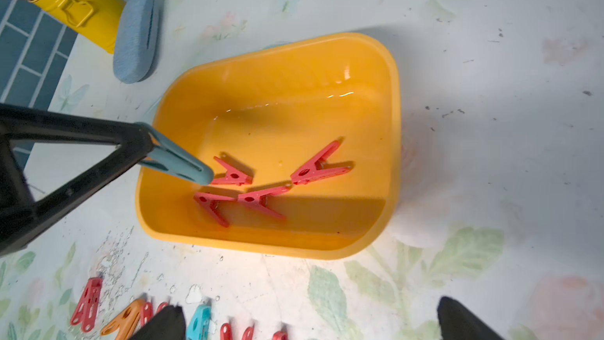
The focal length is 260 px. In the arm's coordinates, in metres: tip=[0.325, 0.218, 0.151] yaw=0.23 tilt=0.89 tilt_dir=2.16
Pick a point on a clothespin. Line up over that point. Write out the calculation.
Clothespin: at (85, 314)
Going straight down, the gripper lands at: (373, 288)
Offset right in the picture ≈ -0.345 m
Offset up in the picture ≈ -0.038 m
Picture right, in the arm's axes = (cos(yaw), sin(yaw)) = (cos(0.23), sin(0.23)) = (0.974, 0.228)
Picture up, in the arm's axes = (-sin(yaw), cos(yaw)) = (-0.228, 0.974)
Move = offset right × picture right + offset up × picture up = -0.345 × (0.974, 0.228) + (-0.038) × (-0.228, 0.974) = (-0.327, -0.116) m
Target = tip + move = (0.325, 0.218) + (-0.327, -0.116) = (-0.002, 0.102) m
Distance to move = √((-0.327)² + (-0.116)²) = 0.347 m
Lined up to begin with (within 0.02 m)? 0.347 ≥ 0.02, so no
